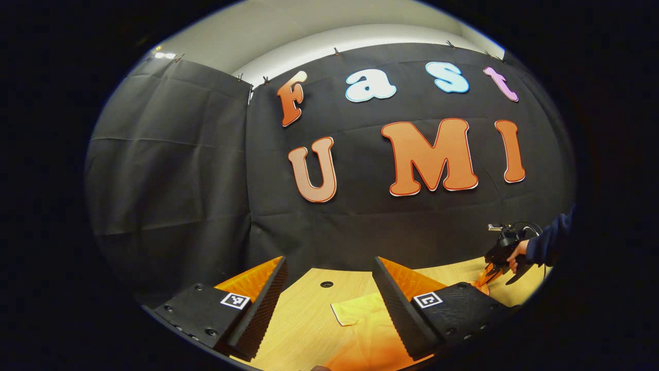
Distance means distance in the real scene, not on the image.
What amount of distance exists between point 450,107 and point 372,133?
0.378 metres

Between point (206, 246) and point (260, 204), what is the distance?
400 millimetres

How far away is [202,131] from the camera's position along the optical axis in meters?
0.640

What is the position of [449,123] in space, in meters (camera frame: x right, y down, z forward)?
(0.466, -0.283, 0.448)

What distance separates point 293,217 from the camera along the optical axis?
2.560 feet

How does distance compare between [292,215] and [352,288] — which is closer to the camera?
[352,288]

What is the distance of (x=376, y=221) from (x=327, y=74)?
2.748 feet

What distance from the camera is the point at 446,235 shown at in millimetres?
545

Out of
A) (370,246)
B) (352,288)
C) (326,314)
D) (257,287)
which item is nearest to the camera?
(257,287)

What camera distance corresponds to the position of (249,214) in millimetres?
873

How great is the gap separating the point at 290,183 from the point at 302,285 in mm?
527

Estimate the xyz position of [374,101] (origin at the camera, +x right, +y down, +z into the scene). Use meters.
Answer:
(0.196, -0.406, 0.562)

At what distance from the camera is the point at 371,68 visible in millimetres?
555

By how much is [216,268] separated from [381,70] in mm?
1329

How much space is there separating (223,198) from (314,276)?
624 millimetres

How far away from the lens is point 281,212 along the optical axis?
31.57 inches

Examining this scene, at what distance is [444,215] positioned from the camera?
539 millimetres

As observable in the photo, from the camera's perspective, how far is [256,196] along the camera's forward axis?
86.1 cm

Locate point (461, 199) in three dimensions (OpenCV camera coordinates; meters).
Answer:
(0.523, 0.046, 0.481)

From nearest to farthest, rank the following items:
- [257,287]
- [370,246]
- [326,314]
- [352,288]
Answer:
[257,287] → [326,314] → [352,288] → [370,246]

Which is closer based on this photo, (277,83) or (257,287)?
(257,287)

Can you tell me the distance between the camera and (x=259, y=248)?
2.775 ft

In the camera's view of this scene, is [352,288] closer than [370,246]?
Yes
